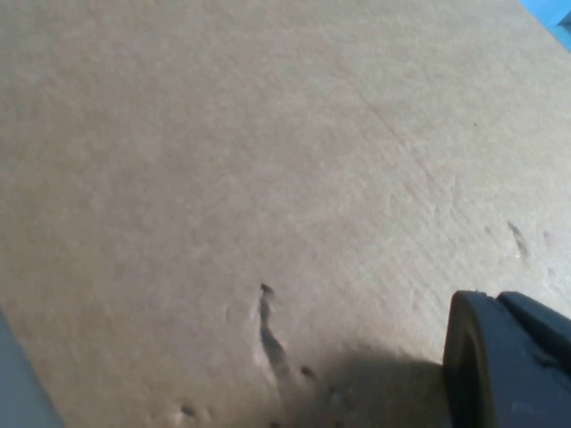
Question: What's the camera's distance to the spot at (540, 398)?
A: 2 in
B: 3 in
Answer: B

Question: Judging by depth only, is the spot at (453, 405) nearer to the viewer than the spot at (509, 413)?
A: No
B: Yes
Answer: A

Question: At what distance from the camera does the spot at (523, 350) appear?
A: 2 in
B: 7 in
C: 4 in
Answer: C

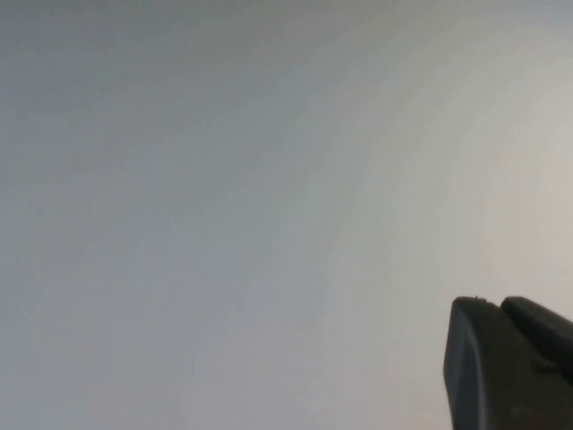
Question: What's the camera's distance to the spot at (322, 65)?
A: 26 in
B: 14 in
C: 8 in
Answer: A

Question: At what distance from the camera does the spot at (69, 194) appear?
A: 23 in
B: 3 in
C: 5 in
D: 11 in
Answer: A

